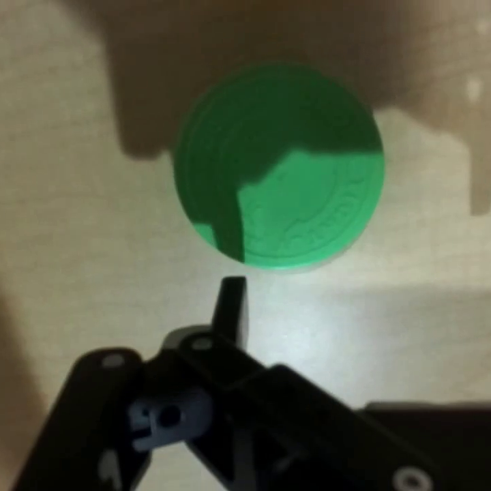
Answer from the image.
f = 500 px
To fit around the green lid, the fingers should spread 71mm.
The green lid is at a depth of 166mm.
